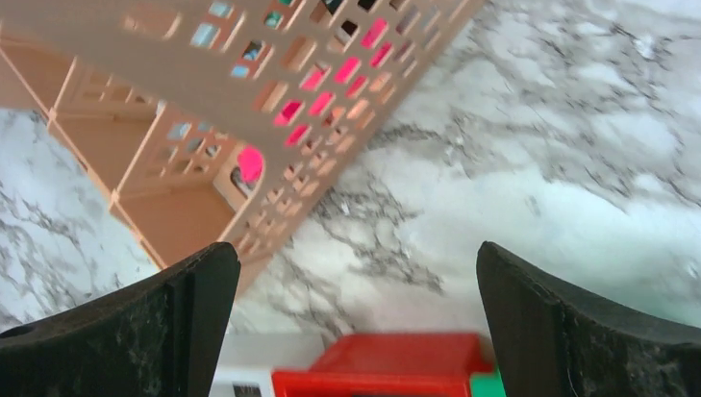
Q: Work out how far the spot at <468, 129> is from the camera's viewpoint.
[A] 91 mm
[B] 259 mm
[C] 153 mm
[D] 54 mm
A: B
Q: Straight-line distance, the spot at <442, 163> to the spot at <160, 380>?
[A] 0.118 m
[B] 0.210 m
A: B
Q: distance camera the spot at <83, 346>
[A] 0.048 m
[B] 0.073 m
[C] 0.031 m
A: B
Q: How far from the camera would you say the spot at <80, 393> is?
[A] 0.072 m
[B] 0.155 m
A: A
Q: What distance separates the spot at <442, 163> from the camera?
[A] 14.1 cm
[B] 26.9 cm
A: B
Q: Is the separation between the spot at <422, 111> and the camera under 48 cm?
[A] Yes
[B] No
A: A
